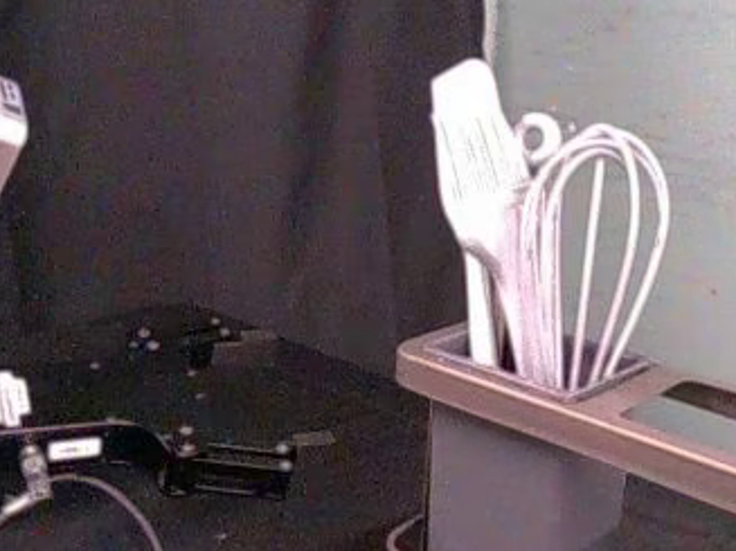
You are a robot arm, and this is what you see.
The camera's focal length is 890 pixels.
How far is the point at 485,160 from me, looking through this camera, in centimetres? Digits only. 29.6
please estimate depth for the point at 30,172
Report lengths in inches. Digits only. 30.4
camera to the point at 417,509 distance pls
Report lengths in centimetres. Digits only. 53.5
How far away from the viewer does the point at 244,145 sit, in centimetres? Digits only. 87.2
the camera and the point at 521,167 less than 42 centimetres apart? yes
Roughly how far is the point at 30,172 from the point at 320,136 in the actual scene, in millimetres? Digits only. 288
